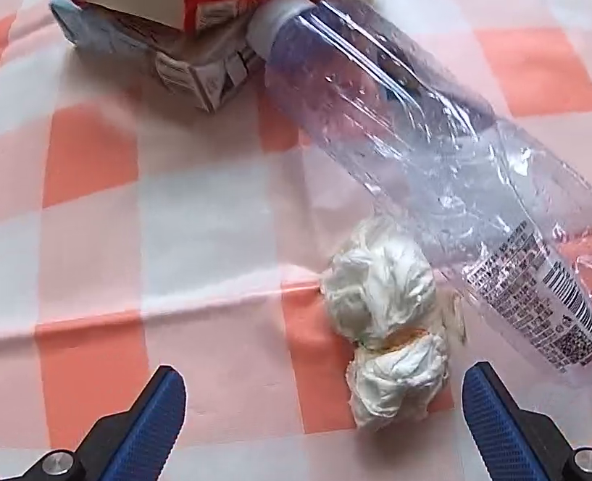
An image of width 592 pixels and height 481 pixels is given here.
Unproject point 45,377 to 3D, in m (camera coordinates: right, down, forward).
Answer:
(-0.109, 0.057, 0.165)

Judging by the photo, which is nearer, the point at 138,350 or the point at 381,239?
the point at 381,239

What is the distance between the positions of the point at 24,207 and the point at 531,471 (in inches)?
8.91

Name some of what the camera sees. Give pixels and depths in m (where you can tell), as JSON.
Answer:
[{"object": "pink-and-white checked cloth", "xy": [117, 243], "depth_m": 0.179}, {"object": "crumpled white tissue", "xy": [385, 315], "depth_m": 0.131}, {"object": "empty clear plastic bottle", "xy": [443, 163]}]

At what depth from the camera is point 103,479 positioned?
6.8cm

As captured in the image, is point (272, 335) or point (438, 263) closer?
point (438, 263)

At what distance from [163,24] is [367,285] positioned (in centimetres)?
13.6

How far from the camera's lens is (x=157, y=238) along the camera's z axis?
0.583 feet

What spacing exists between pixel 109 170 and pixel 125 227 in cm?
3.1

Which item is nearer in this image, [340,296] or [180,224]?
[340,296]

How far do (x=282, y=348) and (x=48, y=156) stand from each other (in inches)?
5.98

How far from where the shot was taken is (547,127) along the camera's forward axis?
17.4cm

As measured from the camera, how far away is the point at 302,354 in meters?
0.157

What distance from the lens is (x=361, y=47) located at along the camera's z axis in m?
0.147

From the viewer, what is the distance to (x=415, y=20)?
0.200 meters

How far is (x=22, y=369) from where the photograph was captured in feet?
0.549

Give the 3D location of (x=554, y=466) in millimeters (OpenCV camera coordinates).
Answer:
(49, 43, 67)

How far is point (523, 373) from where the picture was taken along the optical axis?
0.145 metres
